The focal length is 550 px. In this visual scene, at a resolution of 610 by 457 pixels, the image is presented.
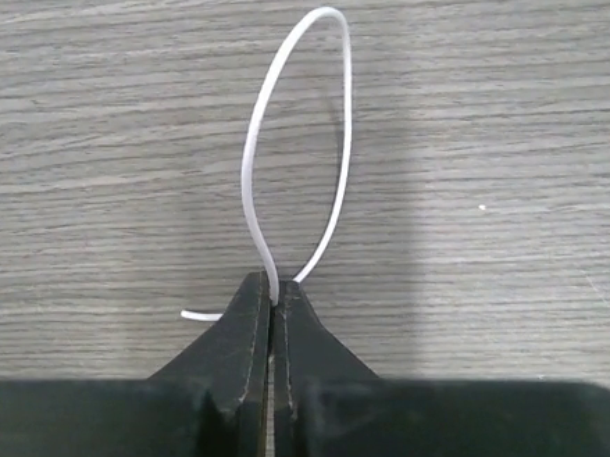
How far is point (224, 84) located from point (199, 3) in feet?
0.082

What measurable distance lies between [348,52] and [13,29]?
3.90 inches

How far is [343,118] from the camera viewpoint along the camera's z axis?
0.154m

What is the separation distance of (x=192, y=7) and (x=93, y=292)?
0.286 ft

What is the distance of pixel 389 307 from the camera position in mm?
152

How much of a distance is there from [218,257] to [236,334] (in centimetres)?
5.3

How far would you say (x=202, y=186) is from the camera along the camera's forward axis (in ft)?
0.506

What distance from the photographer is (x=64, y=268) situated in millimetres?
154

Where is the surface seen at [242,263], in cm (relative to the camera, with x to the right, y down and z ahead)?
(-1.8, 1.0, 15.3)

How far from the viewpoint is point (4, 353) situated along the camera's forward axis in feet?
0.505

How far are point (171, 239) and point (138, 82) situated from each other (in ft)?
0.153

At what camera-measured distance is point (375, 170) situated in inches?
6.03

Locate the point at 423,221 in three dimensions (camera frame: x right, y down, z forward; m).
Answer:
(0.033, -0.002, 0.152)

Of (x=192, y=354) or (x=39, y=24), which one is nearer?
(x=192, y=354)

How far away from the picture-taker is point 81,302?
0.505ft

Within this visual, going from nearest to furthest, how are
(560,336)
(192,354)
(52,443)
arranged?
1. (52,443)
2. (192,354)
3. (560,336)

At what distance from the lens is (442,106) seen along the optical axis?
6.04 inches

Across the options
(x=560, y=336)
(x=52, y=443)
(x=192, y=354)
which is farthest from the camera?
(x=560, y=336)

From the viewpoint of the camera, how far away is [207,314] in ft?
0.502

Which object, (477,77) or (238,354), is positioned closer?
(238,354)

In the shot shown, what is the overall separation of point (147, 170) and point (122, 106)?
0.020m

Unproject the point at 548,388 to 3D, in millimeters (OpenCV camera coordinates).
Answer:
(16, 10, 35)

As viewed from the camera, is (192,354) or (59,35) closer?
(192,354)
